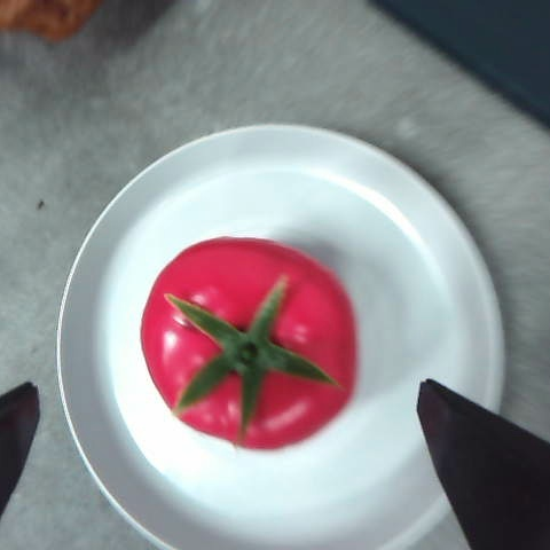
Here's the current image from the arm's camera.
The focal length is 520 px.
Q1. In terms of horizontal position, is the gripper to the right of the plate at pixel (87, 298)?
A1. Yes.

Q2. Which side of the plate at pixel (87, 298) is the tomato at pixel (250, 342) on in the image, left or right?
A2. right

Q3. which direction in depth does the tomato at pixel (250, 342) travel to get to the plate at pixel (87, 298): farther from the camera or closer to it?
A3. farther

